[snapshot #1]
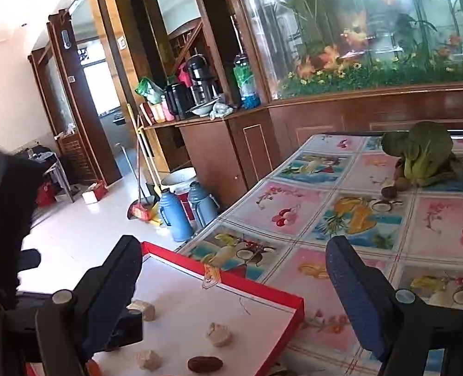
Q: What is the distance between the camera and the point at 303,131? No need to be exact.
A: 1.4 meters
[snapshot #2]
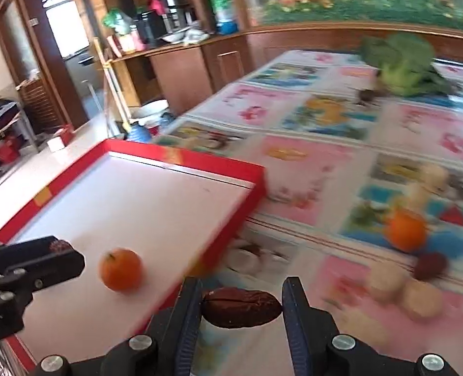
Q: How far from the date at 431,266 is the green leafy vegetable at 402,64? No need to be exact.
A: 0.3 meters
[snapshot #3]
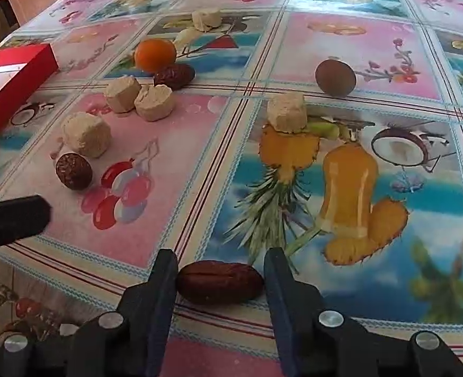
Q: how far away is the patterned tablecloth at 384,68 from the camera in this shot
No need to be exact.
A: 0.2 meters
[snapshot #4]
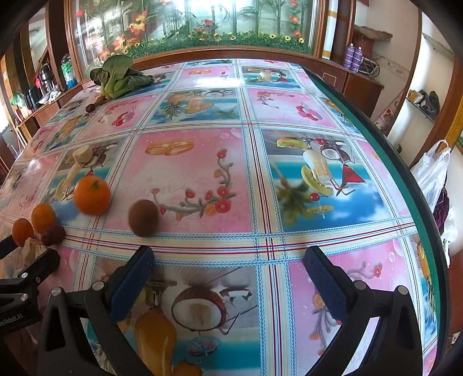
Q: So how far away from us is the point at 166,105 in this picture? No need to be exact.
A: 0.2 meters
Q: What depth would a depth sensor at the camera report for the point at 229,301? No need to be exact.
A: 0.1 meters
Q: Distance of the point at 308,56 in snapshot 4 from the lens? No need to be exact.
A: 0.8 meters
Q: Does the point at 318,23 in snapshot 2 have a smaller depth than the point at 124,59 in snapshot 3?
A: No
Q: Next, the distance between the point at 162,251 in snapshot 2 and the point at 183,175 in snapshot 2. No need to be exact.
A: 0.1 meters
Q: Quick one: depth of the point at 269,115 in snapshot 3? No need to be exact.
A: 0.2 meters
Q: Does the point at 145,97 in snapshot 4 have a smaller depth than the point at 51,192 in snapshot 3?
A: No
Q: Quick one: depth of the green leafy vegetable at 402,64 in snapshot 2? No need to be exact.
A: 0.4 meters
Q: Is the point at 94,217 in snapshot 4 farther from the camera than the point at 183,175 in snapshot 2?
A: No
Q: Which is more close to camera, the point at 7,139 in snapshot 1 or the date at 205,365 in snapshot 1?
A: The date at 205,365 in snapshot 1
